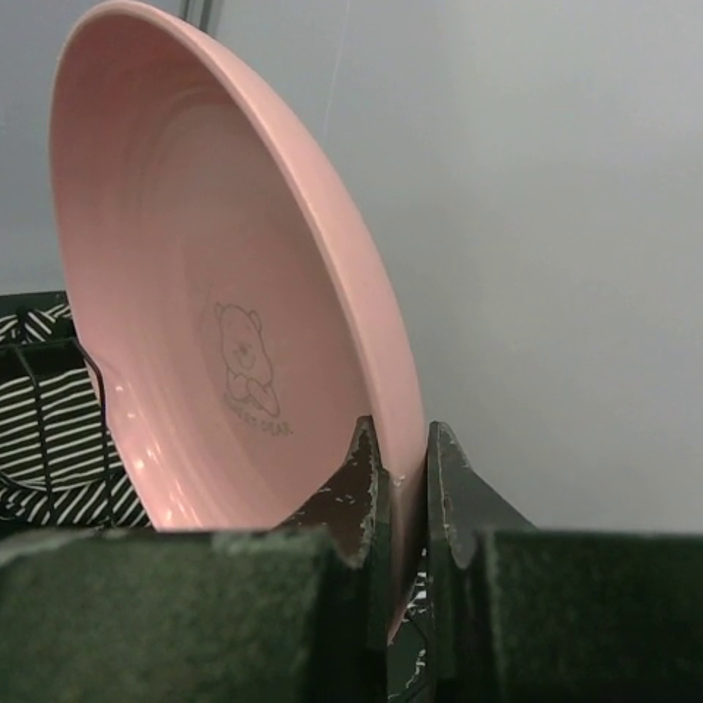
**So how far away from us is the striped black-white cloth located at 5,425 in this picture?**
42.8 centimeters

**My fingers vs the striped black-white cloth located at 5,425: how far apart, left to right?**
left by 30.8 centimeters

